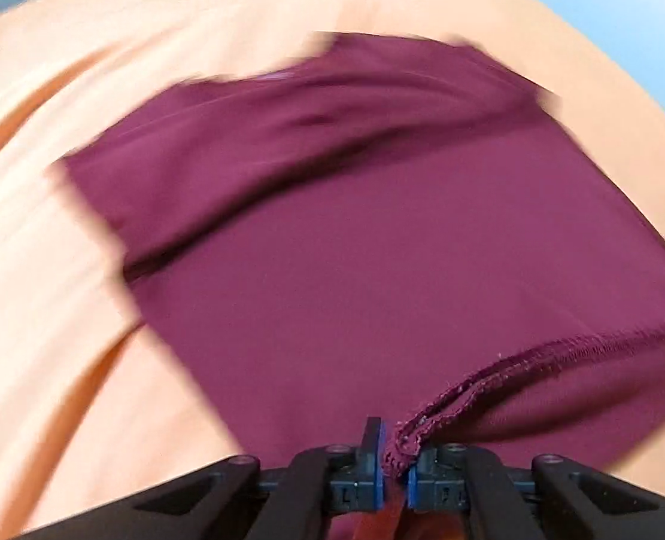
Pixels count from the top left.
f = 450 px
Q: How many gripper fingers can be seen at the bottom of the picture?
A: There are two gripper fingers.
Q: How far back from the lens is the surface at <127, 274> in centimetres? Number only.
A: 27.0
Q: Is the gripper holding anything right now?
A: Yes, it is pinching the hemmed edge of the maroon fabric.
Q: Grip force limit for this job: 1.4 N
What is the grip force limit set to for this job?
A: 1.4 N
Q: Which is at less depth: the surface at <192, 426> or the surface at <14, 306>?
A: surface at <192, 426>
Q: i need the depth for the orange bedspread located at <32, 326>
Give it in centimetres. Number only.
A: 24.1
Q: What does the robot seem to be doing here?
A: Folding a garment
